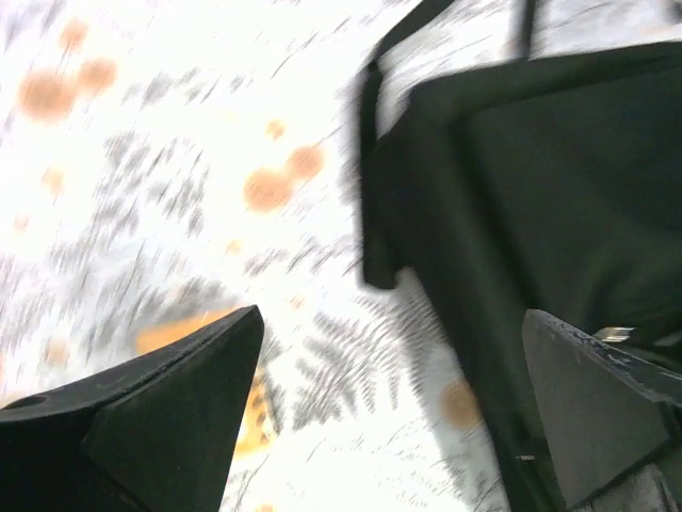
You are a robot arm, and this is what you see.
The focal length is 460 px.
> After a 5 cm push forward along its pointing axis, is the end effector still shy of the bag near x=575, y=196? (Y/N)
Y
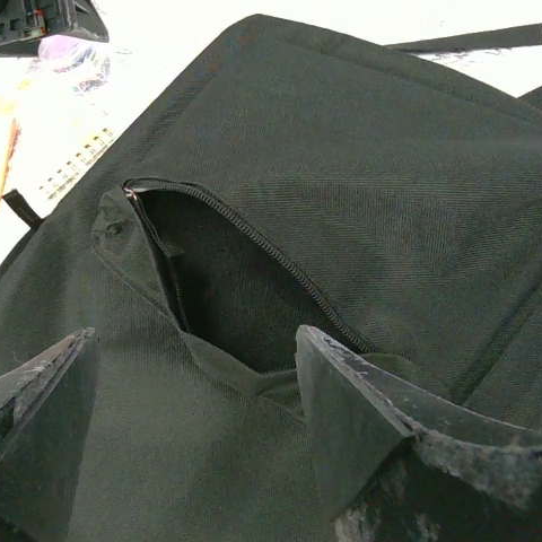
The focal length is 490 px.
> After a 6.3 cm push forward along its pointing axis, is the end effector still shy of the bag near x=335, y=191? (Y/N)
Y
